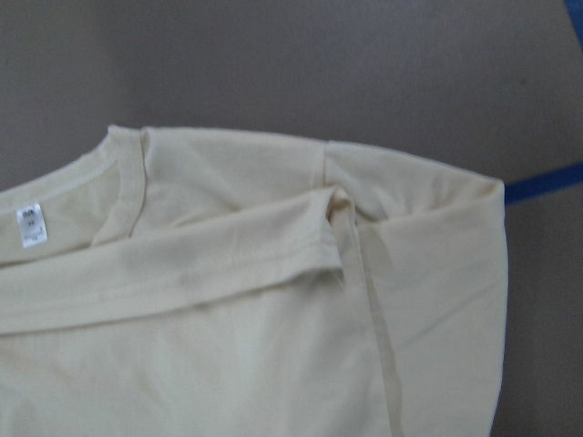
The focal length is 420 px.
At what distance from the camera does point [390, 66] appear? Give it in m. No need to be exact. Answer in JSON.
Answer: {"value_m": 0.22}
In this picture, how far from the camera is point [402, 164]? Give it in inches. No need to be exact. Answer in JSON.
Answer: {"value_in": 9}
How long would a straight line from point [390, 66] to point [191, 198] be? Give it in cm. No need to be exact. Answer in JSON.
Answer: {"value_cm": 13}
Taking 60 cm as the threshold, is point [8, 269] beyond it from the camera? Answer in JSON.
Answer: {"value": false}
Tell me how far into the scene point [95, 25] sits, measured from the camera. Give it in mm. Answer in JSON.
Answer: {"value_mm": 268}
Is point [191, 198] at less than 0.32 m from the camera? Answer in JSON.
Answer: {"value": true}
